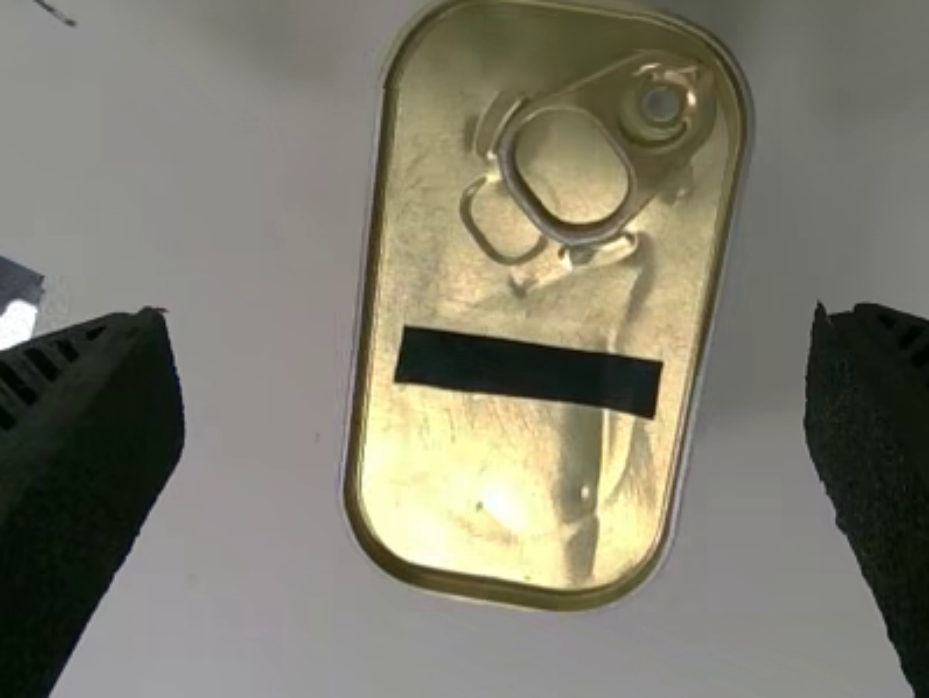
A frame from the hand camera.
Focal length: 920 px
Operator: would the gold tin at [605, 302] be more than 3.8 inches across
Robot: No.
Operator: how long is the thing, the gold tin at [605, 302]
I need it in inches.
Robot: 4.0 inches.
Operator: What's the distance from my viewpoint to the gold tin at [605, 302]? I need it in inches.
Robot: 6.0 inches.
